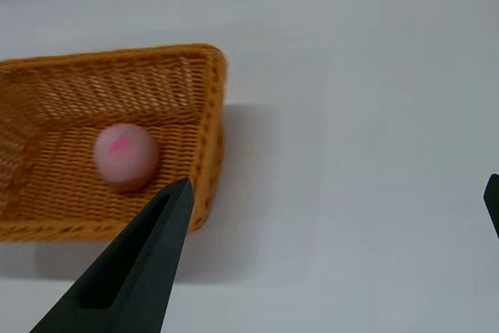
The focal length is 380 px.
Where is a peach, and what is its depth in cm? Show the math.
Position in the image: (126, 154)
Endpoints: (104, 129), (145, 183)
Size in the image = √((145 - 104)² + (183 - 129)²) = 68 px
Actual size ≈ 6.4 cm
Distance from the camera = focal length · actual size / size in the image = 380 · 6.4 / 68 = 35.8 cm
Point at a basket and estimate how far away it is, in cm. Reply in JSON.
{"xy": [70, 144], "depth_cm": 44.4}
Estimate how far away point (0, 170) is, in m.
0.414
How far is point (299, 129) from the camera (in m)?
0.398
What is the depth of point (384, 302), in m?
0.310
